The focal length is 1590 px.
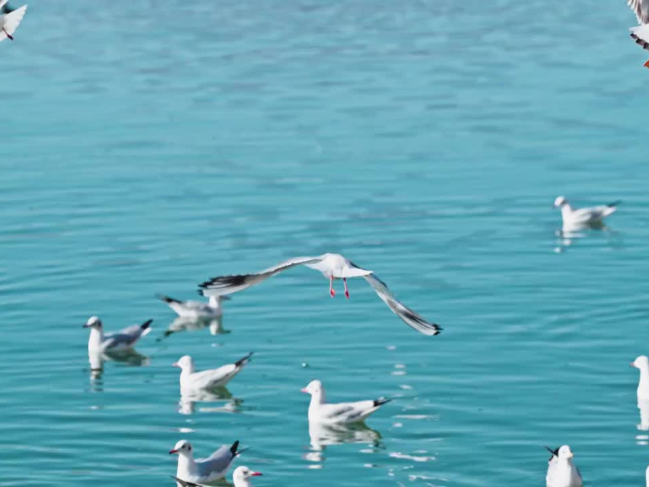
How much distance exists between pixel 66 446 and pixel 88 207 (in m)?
15.0

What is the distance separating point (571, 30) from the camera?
2589 inches

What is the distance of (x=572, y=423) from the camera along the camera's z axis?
21.0 m

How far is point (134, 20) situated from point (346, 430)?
54.9 metres

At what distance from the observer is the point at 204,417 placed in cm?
2258

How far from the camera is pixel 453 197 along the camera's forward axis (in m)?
35.0

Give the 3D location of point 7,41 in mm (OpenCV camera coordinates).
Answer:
(-13584, -8657, 68628)

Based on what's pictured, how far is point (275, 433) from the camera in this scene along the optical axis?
21531 mm

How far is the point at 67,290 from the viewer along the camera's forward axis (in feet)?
96.4

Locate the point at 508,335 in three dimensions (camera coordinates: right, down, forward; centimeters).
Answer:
(291, 145, 2516)

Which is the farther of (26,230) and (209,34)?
(209,34)

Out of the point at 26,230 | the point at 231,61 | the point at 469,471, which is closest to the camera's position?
the point at 469,471

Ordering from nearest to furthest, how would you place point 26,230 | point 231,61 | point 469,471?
point 469,471 → point 26,230 → point 231,61

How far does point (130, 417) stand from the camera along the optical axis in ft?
73.6

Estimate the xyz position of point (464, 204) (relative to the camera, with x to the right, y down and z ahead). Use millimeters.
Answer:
(3028, -839, 34358)

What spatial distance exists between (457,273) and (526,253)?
80.5 inches

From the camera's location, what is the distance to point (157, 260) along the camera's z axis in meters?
31.0

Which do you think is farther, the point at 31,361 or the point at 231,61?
the point at 231,61

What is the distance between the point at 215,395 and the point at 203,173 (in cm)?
1590

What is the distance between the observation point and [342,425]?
853 inches

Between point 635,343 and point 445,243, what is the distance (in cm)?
728

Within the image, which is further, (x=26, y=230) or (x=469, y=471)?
(x=26, y=230)

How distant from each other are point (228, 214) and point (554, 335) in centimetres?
1110
